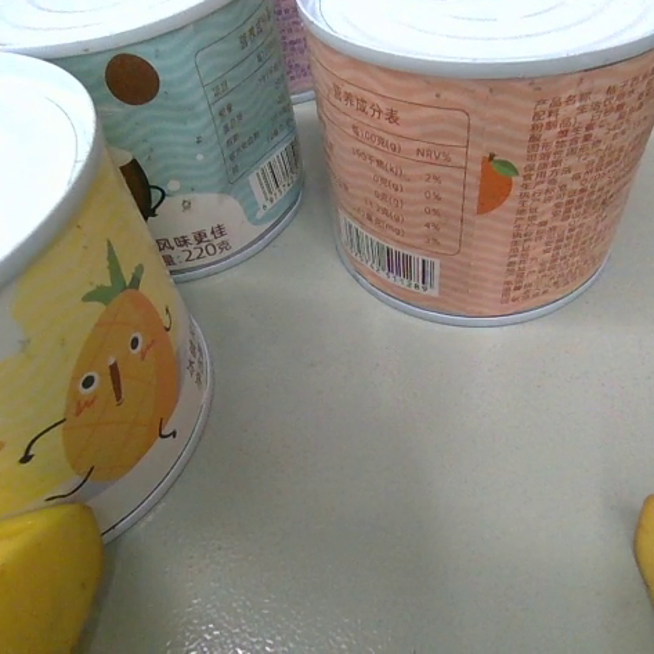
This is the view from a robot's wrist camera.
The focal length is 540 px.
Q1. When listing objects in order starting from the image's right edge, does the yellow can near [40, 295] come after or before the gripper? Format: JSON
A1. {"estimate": "after"}

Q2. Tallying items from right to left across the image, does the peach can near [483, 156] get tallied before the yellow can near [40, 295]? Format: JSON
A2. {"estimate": "yes"}

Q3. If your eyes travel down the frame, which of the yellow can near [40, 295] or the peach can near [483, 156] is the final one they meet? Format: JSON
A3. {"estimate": "the yellow can"}

